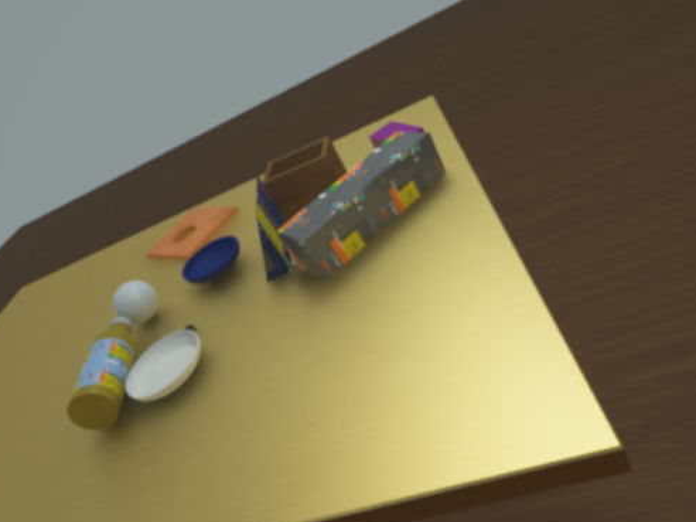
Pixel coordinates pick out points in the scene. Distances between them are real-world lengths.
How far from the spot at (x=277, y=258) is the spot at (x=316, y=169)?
~6.7 inches.

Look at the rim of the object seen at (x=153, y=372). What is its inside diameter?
~4.1 inches.

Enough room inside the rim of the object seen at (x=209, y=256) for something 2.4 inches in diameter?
Yes.

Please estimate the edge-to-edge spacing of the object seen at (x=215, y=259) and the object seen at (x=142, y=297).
~1.9 inches.

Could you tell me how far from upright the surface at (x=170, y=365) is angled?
~90°.

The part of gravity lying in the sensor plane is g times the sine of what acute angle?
~58°.

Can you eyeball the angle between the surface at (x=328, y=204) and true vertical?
~90°.

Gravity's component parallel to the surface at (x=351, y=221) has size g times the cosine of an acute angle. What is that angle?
~0°.

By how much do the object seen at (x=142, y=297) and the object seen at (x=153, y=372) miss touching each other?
~3.9 inches.

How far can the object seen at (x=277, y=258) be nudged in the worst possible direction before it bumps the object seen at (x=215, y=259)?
~1.7 inches.

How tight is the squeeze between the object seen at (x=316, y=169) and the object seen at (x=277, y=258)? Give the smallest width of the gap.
~0.3 inches.

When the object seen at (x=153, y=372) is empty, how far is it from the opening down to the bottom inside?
~0.7 inches.

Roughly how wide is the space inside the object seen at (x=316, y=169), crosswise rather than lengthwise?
~2.5 inches.

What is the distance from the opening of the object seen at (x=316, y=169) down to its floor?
~2.7 inches.

